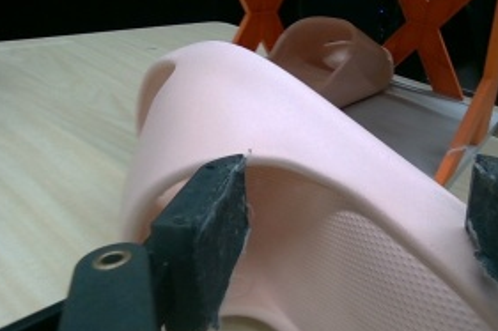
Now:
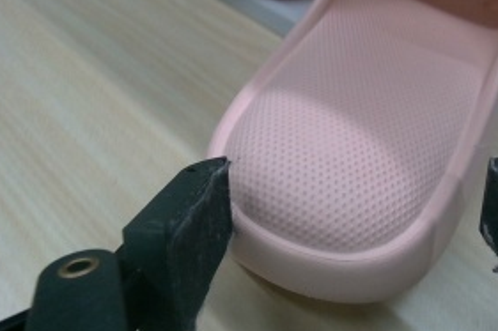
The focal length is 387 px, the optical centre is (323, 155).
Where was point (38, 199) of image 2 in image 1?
hidden
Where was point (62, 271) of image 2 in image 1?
on the gripper
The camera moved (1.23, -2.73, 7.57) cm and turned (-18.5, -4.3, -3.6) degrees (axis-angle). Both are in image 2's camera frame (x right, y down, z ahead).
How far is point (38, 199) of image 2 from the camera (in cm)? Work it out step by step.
Match in image 1: hidden, so can't triangulate
Depth by eye ≈ 13.1 cm
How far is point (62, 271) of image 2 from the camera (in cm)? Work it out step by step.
Match in image 1: it moves with the camera, so can't triangulate
Depth by eye ≈ 5.9 cm
